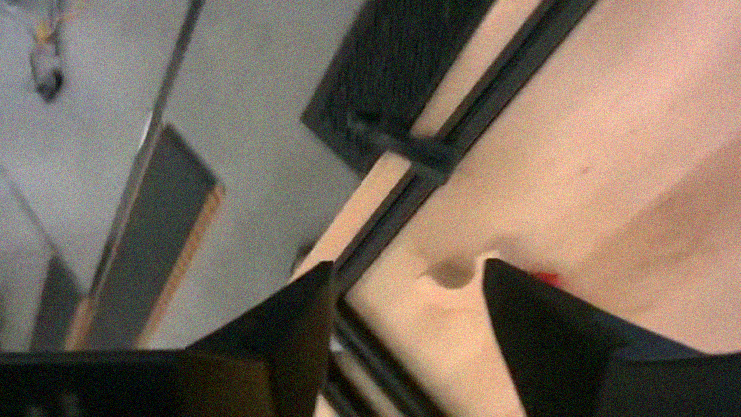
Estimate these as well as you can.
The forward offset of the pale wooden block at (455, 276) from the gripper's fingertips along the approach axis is 136 millimeters.
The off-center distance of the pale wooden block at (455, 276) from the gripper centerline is 46 millimeters to the right.
